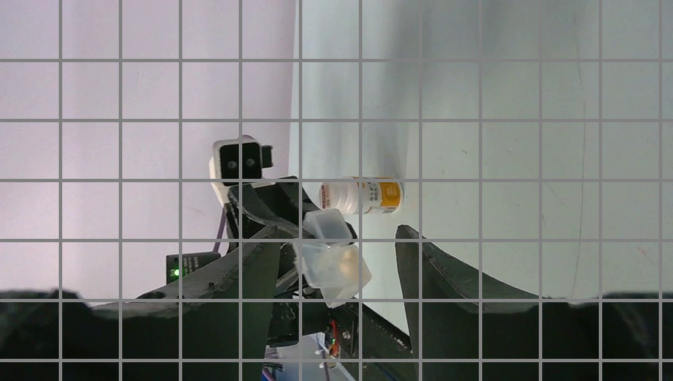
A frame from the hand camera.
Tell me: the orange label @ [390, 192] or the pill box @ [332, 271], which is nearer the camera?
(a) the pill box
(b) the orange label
a

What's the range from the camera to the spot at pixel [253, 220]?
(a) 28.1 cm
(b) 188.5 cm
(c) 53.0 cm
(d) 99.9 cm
a

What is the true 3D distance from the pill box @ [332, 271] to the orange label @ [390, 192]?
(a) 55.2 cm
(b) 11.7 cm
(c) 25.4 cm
c

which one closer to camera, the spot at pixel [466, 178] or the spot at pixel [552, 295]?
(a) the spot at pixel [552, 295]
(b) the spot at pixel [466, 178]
a

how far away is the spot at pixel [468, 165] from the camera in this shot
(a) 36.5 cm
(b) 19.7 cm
a

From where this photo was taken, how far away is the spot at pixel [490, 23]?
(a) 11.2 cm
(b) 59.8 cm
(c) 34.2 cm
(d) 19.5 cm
c

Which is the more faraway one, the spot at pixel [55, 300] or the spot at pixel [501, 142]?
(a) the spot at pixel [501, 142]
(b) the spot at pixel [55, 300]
a

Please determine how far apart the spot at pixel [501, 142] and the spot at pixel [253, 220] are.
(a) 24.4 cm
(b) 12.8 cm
a

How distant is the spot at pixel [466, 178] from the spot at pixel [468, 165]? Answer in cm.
1.5 cm.

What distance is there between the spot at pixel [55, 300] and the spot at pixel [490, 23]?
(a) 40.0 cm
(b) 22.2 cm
a

